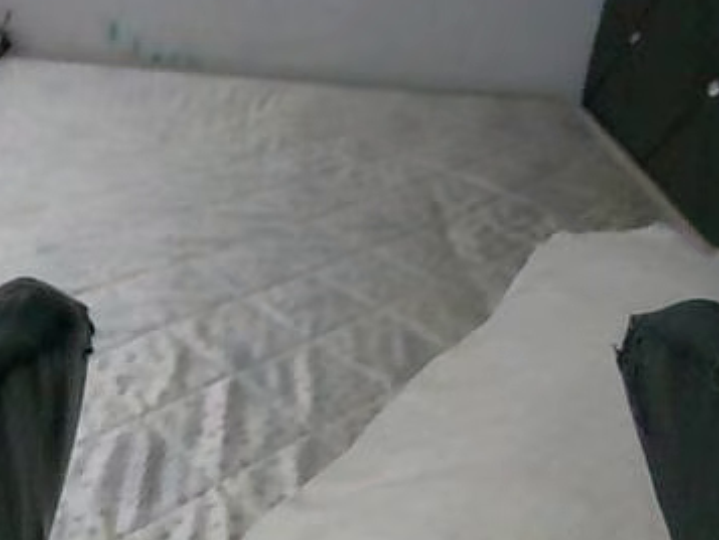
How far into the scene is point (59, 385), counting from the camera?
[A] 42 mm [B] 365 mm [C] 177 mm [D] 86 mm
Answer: D
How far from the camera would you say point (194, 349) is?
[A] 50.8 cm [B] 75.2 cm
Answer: B
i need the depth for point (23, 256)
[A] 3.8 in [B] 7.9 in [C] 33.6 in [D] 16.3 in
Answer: C
